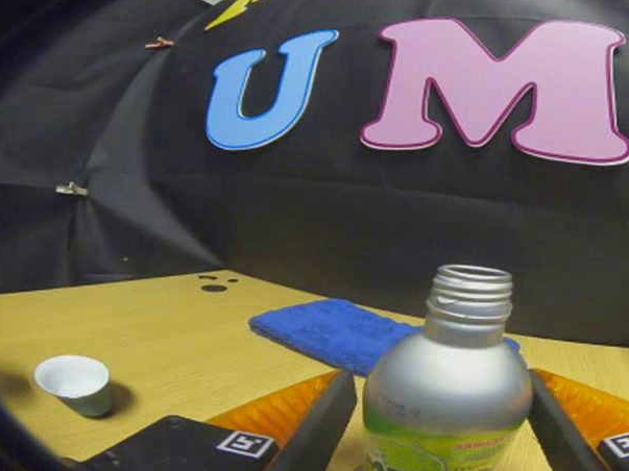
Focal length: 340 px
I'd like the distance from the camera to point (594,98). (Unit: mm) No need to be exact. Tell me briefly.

Looks like 277 mm.

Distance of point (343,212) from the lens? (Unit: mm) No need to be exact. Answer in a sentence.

I'd say 533 mm.

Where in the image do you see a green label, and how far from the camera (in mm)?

(429,467), 89 mm

